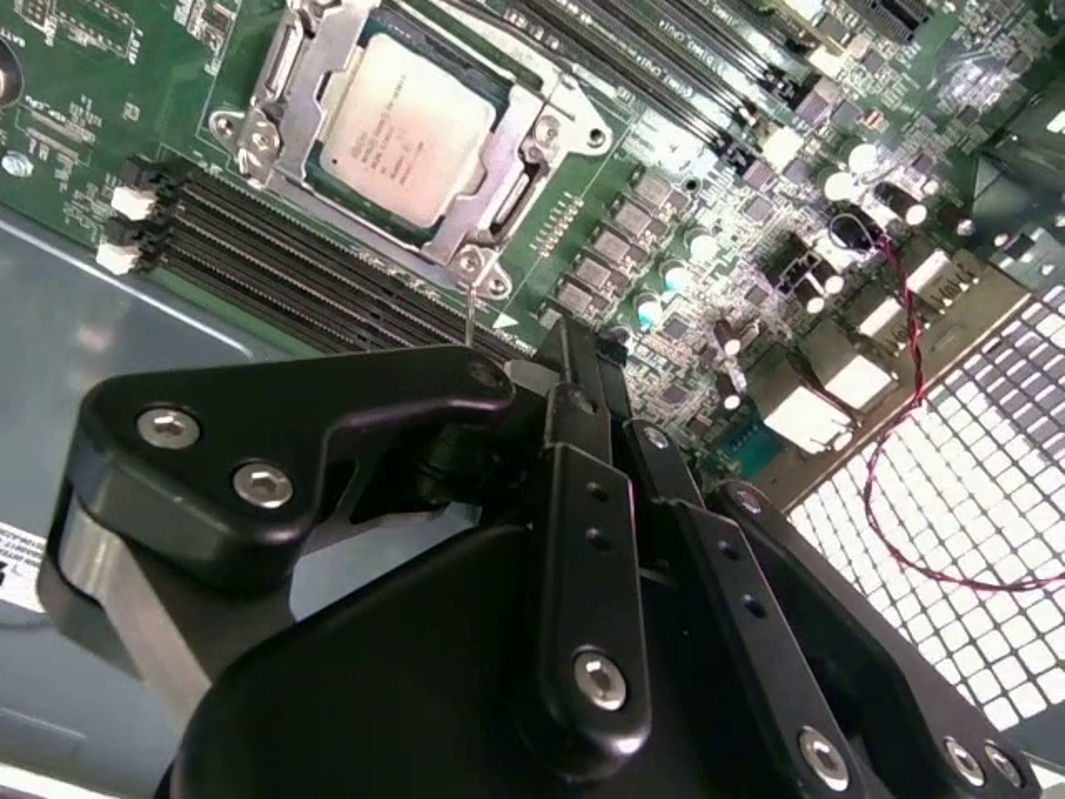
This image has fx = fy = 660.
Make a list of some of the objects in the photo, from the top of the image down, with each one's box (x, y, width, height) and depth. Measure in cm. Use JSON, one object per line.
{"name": "green motherboard", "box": [0, 0, 1060, 476], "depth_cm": 20.4}
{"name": "metal CPU socket bracket", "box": [208, 0, 404, 300], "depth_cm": 19.0}
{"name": "black cylindrical capacitor", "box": [874, 181, 55, 45], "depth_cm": 19.4}
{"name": "black cylindrical capacitor", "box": [937, 203, 40, 35], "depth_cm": 19.4}
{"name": "black cylindrical capacitor", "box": [810, 260, 35, 36], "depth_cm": 20.0}
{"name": "black cylindrical capacitor", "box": [794, 280, 31, 35], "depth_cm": 20.4}
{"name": "metal mesh grille", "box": [792, 286, 273, 443], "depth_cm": 16.4}
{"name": "black cylindrical capacitor", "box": [714, 320, 28, 36], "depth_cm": 21.4}
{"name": "black cylindrical capacitor", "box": [716, 373, 26, 38], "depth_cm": 22.4}

